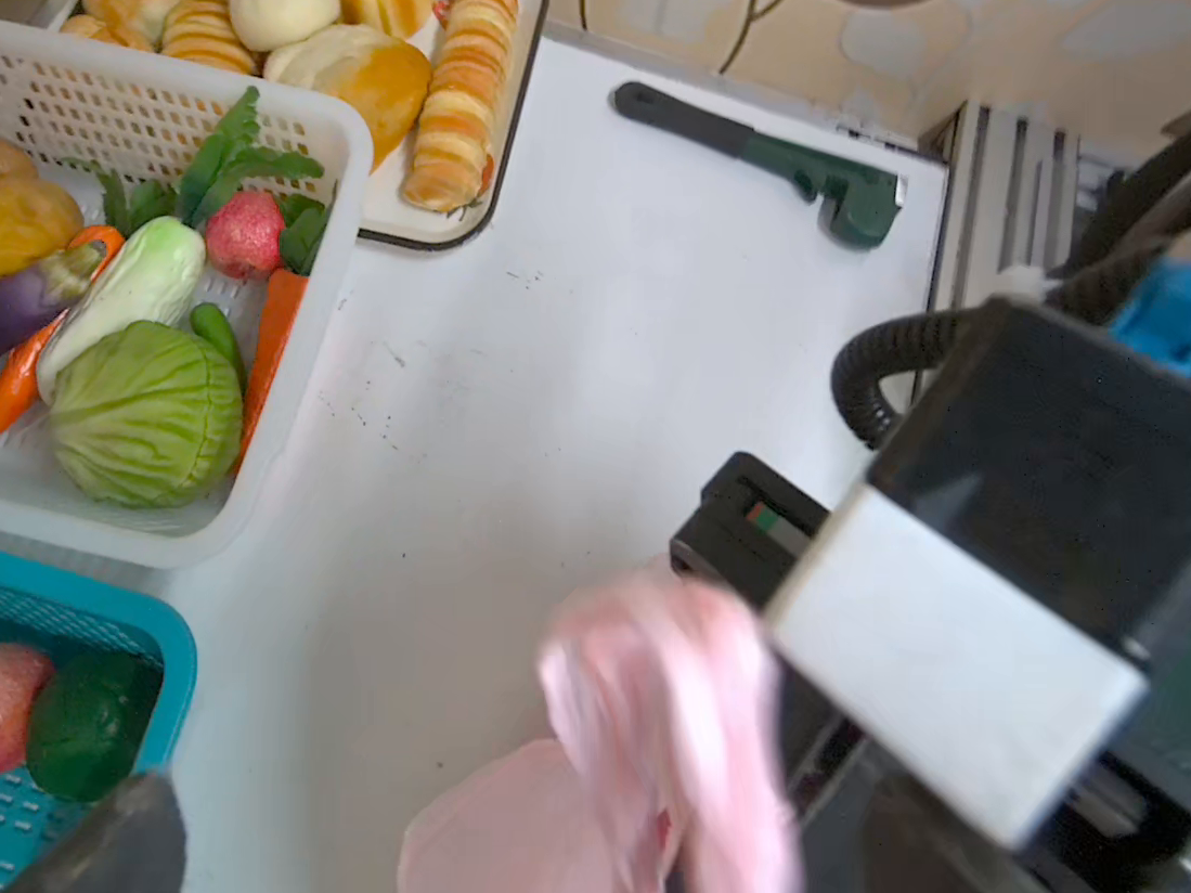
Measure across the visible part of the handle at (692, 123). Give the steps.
True size ~ 10.7 cm
Opposite edges: (613, 92), (746, 145)
Size in pixels = sqrt((746 - 613)**2 + (145 - 92)**2) = 143 px
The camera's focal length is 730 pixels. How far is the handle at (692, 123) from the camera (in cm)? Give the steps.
Distance from the camera = focal length * true size / size in pixels = 730 * 10.7 / 143 = 54.6 cm
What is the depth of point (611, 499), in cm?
46.1
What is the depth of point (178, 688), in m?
0.32
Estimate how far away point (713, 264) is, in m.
0.52
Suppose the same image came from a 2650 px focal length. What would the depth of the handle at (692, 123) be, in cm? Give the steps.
Distance from the camera = focal length * true size / size in pixels = 2650 * 10.7 / 143 = 198.3 cm
